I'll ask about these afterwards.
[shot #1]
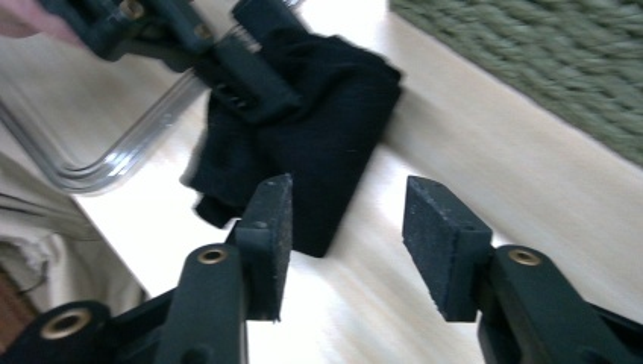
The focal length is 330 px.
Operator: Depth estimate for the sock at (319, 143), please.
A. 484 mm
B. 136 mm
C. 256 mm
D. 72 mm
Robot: B.
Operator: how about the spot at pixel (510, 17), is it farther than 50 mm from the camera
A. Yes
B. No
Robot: A.
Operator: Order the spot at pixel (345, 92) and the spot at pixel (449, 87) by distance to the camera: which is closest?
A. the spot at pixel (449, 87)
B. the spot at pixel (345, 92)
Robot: B.
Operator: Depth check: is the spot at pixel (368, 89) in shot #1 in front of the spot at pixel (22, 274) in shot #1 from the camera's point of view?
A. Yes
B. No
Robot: A.
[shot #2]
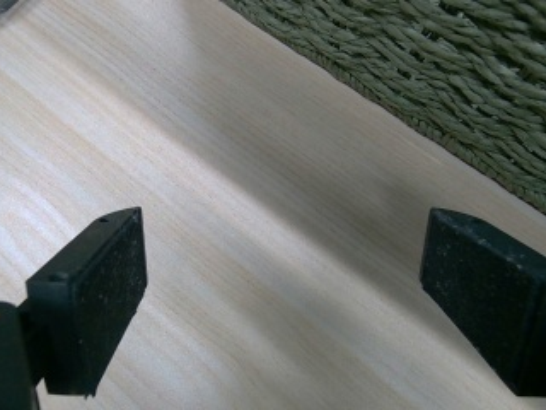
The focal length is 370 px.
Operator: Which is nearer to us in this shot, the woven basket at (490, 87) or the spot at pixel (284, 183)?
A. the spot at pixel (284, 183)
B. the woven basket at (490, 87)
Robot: B.
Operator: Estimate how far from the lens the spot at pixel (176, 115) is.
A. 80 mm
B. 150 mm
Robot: B.
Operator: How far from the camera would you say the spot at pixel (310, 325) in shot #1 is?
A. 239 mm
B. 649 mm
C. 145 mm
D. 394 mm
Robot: C.
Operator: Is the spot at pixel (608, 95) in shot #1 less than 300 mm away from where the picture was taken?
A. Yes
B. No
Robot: A.
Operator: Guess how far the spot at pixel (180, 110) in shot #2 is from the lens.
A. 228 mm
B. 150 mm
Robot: B.
